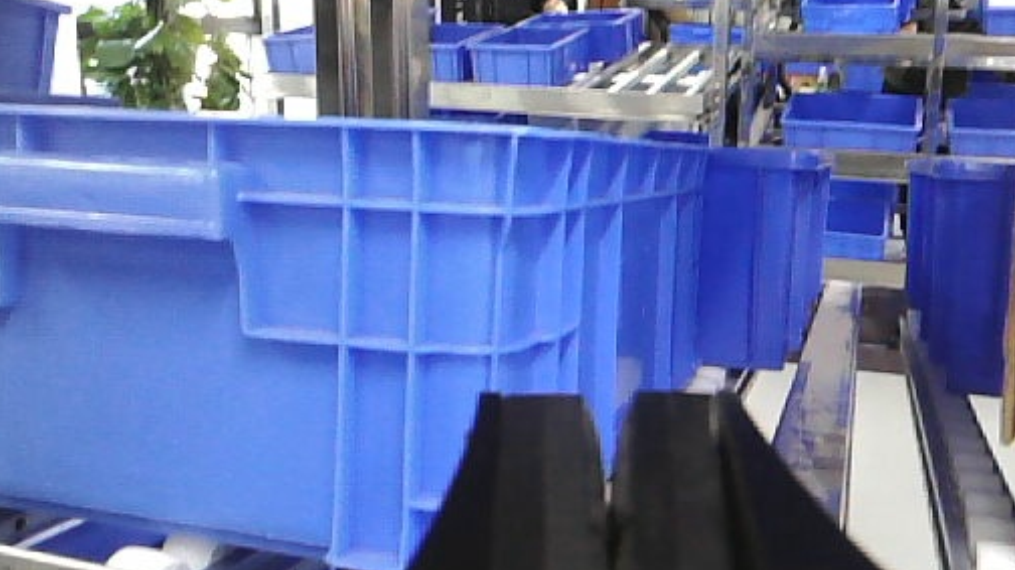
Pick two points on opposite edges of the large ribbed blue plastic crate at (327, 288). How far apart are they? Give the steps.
Actual size: about 15.9 cm
Edges: (317, 554), (334, 119)
Apparent size = sqrt((334 - 317)^2 + (554 - 119)^2) = 435 px
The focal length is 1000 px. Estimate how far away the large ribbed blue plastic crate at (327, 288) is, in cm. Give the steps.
Depth = focal length * actual size / apparent size = 1000 * 15.9 / 435 = 36.6 cm
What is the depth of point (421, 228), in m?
0.341
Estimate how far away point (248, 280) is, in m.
0.357
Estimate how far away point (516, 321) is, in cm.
36.1
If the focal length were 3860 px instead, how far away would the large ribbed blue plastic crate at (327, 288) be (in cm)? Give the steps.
Depth = focal length * actual size / apparent size = 3860 * 15.9 / 435 = 141.1 cm
